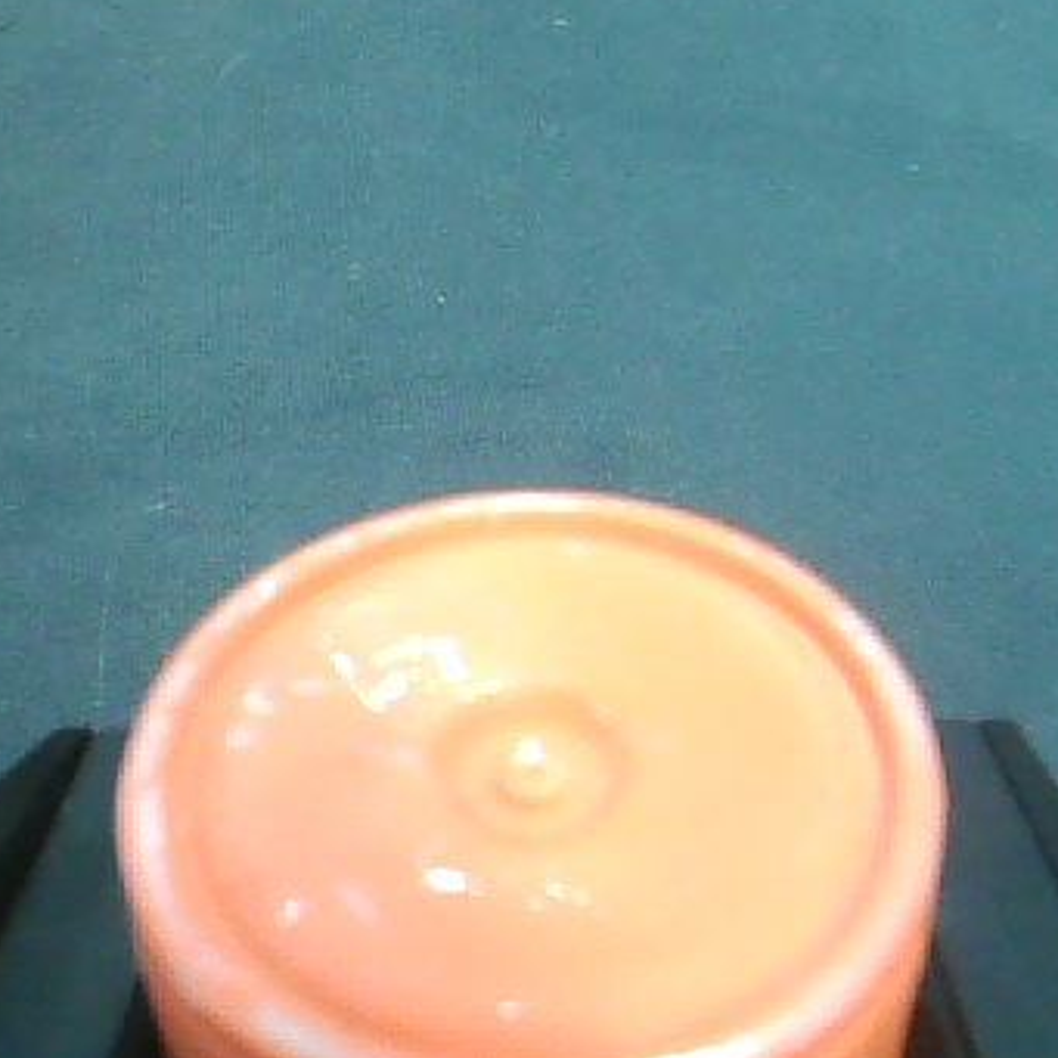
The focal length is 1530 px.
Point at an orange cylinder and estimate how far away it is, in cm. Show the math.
Position in the image: (535, 798)
Edge pixels: (122, 847), (938, 847)
Apparent span = 938 − 122 = 816 px
Physical span ≈ 4.4 cm
Depth = focal length × physical span / apparent span = 1530 × 4.4 / 816 = 8.3 cm
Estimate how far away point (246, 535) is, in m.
0.506
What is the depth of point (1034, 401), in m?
0.554
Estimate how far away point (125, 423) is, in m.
0.535
